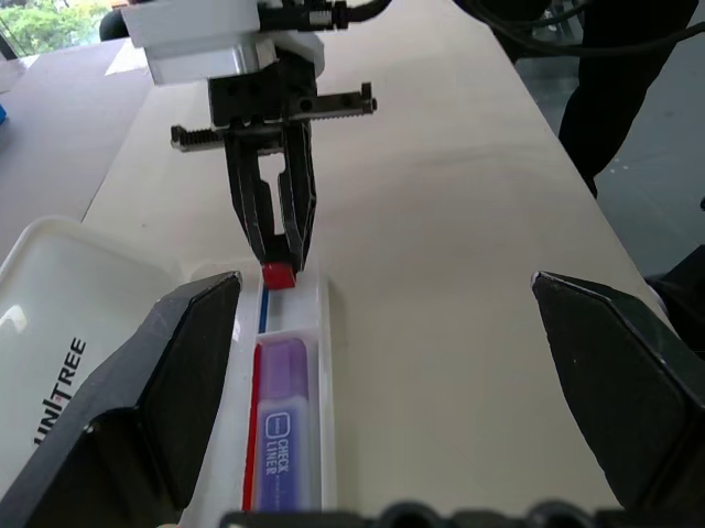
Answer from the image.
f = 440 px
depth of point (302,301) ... 265 millimetres
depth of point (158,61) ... 150 millimetres
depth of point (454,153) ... 335 millimetres
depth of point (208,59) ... 148 millimetres
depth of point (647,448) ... 66 millimetres
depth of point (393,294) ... 260 millimetres
